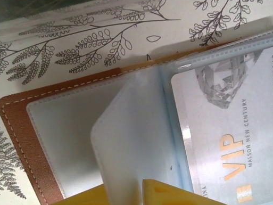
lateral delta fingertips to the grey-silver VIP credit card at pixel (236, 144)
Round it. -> Right: 0.05 m
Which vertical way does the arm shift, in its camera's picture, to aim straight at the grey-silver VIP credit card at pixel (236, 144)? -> Up
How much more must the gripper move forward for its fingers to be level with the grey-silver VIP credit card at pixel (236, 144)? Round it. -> 0.02 m
